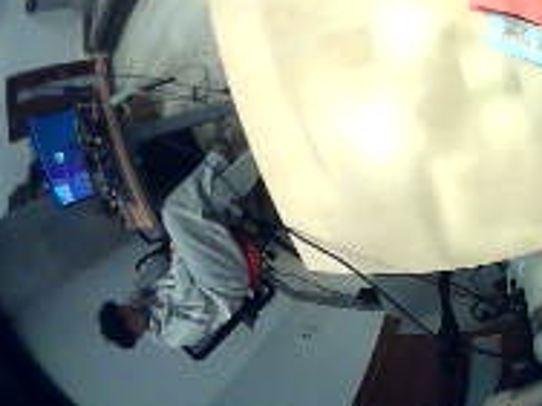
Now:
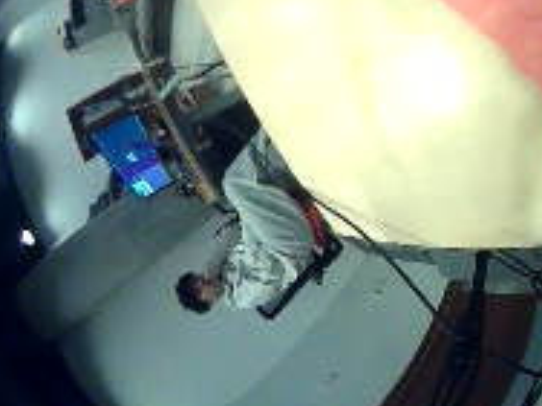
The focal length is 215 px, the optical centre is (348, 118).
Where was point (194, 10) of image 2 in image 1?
[156, 16]
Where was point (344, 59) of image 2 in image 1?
[366, 127]
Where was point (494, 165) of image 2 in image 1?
[457, 207]
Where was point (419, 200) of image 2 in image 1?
[399, 234]
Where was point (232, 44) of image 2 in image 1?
[245, 83]
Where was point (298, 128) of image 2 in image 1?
[299, 171]
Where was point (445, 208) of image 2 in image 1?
[418, 240]
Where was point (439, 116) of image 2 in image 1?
[427, 175]
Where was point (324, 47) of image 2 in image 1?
[351, 115]
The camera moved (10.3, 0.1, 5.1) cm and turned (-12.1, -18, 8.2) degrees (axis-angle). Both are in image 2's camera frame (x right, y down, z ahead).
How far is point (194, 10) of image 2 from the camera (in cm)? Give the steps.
Match in image 1: (156, 16)
Lens distortion: too large to triangulate
Depth ≈ 186.8 cm
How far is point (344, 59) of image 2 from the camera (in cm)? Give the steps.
Match in image 1: (366, 127)
Lens distortion: small
With the camera's turn undone = (366, 127) rotated by (12.1, 18, -8.2) degrees = (437, 72)
Disparity in x = 437 - 344 = 93 px
Pixels from centre = 437 - 348 = 89 px
Depth = (focal length * move right - pixels from centre * move ahead) / disparity = (215 * 10.3 - 89 * 5.1) / 93 = (2214.5 - 453.9) / 93 = 1760.6 / 93 = 18.9 cm
